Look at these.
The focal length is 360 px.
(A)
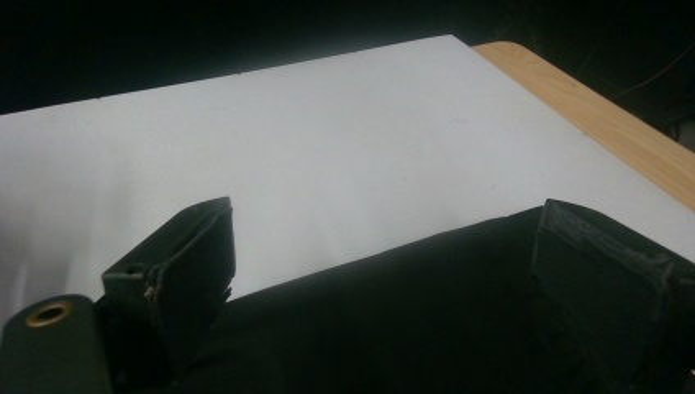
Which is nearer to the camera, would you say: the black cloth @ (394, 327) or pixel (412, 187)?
The black cloth @ (394, 327)
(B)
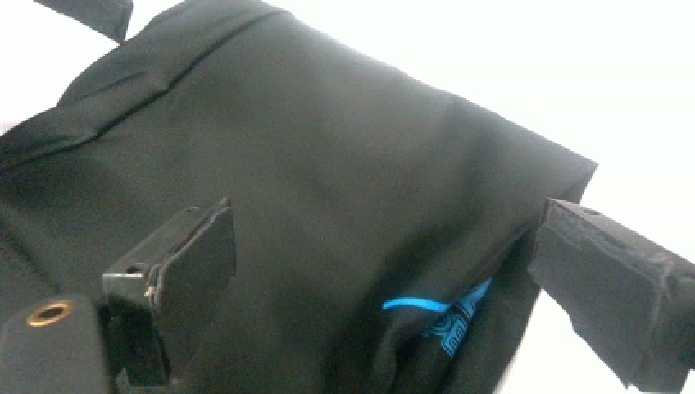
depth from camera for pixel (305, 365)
~104 mm
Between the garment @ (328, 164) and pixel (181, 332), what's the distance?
~98 mm
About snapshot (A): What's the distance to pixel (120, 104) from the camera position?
~318 mm
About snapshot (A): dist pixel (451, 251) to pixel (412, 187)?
~60 mm
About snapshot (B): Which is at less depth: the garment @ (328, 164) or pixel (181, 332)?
Pixel (181, 332)
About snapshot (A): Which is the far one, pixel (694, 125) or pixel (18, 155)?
Pixel (694, 125)
